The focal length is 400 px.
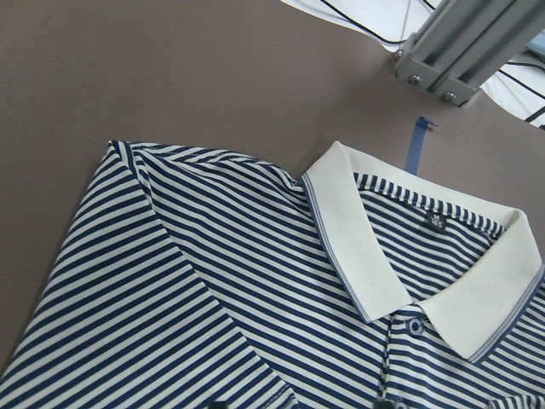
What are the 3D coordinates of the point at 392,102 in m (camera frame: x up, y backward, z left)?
(0.085, -0.322, -0.098)

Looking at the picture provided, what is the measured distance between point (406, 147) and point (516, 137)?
4.64 inches

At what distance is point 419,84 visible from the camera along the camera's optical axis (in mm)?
327

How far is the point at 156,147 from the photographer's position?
24.6cm

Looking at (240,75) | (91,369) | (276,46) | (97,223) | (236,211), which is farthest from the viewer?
(276,46)

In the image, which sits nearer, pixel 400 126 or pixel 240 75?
pixel 240 75

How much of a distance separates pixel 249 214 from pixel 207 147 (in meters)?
0.05

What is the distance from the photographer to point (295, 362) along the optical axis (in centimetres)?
21.7

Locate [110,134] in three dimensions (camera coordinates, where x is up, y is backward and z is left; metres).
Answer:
(0.045, -0.246, 0.101)

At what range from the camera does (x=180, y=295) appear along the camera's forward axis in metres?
0.21

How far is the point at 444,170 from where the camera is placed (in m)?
0.31

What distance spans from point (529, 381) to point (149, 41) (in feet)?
1.13

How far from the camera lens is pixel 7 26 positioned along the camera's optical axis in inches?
10.02

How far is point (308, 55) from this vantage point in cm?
31.8

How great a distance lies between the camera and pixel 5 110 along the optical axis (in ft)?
0.76

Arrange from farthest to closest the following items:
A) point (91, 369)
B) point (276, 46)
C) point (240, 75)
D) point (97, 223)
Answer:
point (276, 46), point (240, 75), point (97, 223), point (91, 369)

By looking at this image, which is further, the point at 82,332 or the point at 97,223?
the point at 97,223

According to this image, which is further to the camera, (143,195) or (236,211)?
(236,211)

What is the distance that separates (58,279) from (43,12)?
187mm

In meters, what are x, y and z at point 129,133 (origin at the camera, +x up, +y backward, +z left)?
(0.046, -0.249, 0.091)

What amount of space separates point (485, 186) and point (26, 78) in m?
0.34

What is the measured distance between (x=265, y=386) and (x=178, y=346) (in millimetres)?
49

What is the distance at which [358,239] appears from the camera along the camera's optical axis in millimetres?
254
